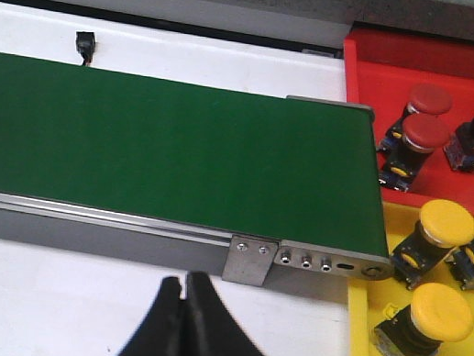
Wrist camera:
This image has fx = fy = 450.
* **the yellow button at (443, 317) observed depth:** 27.8 centimeters
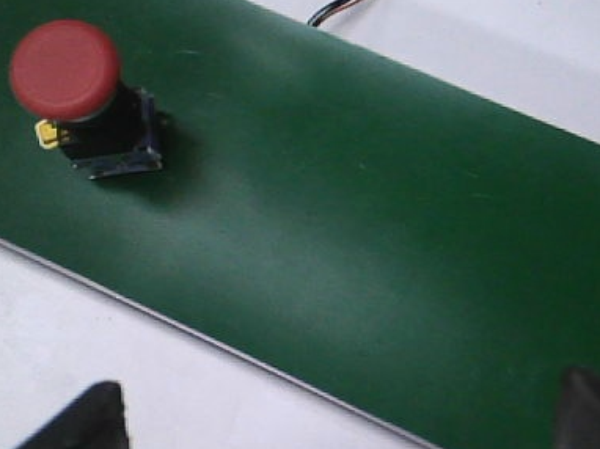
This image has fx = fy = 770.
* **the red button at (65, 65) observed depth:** 27.5 centimeters
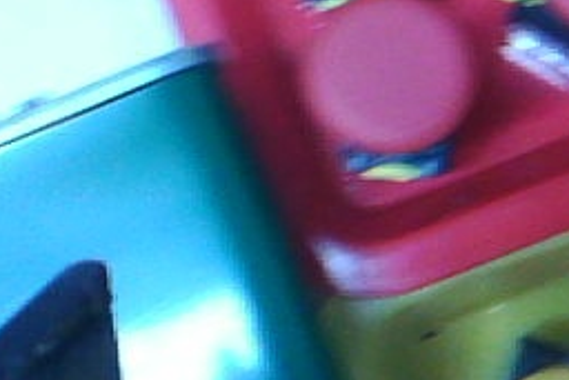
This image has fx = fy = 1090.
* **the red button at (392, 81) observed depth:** 24.4 centimeters
